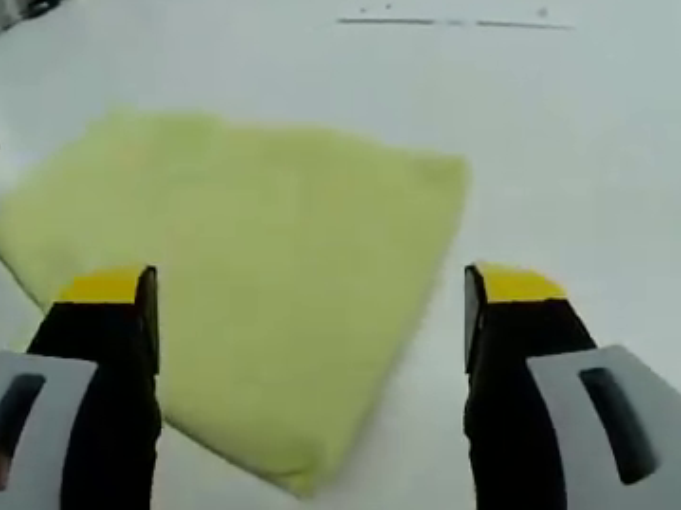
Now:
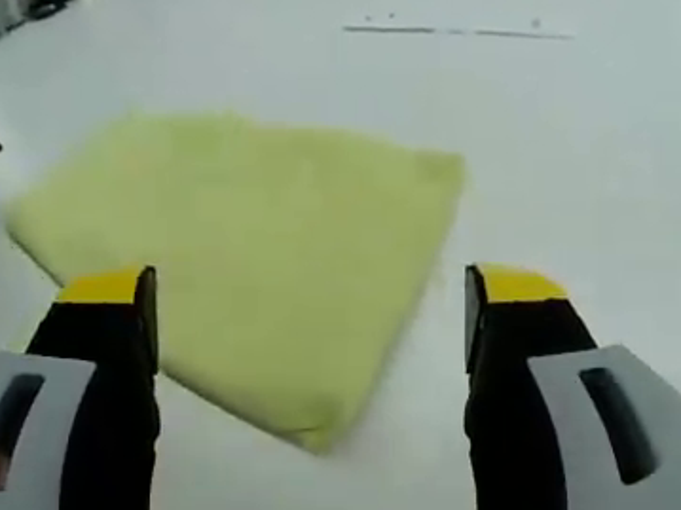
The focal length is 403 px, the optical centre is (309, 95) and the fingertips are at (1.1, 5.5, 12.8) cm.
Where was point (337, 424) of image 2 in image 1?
[322, 465]
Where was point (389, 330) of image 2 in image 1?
[391, 345]
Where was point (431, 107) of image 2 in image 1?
[430, 102]
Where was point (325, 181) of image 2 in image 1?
[315, 183]
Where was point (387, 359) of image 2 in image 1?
[389, 373]
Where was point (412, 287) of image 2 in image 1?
[416, 295]
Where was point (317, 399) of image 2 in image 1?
[305, 438]
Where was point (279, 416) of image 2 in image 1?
[267, 454]
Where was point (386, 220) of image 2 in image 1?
[381, 228]
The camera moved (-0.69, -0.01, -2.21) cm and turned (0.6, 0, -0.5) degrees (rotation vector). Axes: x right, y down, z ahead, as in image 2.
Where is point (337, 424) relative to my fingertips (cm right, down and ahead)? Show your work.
Same point in image 1: (322, 465)
Lens distortion: too large to triangulate
Estimated depth ≈ 13.7 cm
Right of the camera ≈ 1.3 cm
Down from the camera ≈ 15.0 cm
Offset = (right, down, depth) - fingertips = (1.3, 15.0, 13.7) - (1.1, 5.5, 12.8) = (0.2, 9.5, 0.9) cm
Between the fingers? no
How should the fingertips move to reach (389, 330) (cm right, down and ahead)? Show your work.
Same point in image 1: (391, 345)
Lens distortion: too large to triangulate
Estimated depth ≈ 17.7 cm
Right of the camera ≈ 4.1 cm
Down from the camera ≈ 12.0 cm
Offset = (right, down, depth) - fingertips = (4.1, 12.0, 17.7) - (1.1, 5.5, 12.8) = (3.0, 6.5, 4.9) cm
Between the fingers? no
